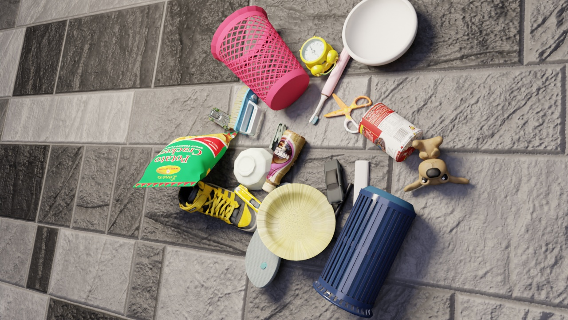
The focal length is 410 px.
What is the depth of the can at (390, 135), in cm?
92.1
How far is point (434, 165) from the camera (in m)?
0.818
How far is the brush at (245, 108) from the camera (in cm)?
111.8
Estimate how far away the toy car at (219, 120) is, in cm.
116.4
